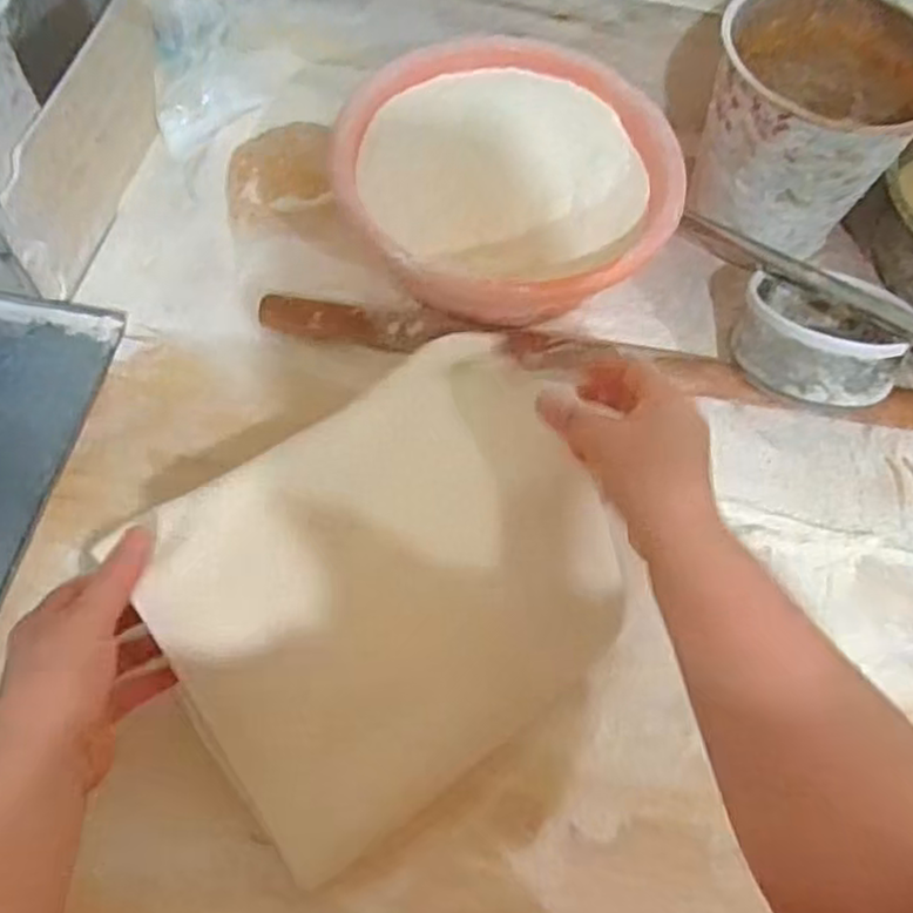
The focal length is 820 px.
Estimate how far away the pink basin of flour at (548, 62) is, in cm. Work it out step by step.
Edge pixels: (331, 182), (686, 182)
Actual span ≈ 29.0 cm
Span in the image = 686 - 331 = 355 px
Depth = focal length · actual span / span in the image = 820 · 29.0 / 355 = 67.0 cm
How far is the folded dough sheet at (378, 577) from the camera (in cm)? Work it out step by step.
Edge pixels: (195, 725), (593, 485)
Actual span ≈ 29.2 cm
Span in the image = √((593 - 195)² + (725 - 485)²) = 465 px
Depth = focal length · actual span / span in the image = 820 · 29.2 / 465 = 51.5 cm
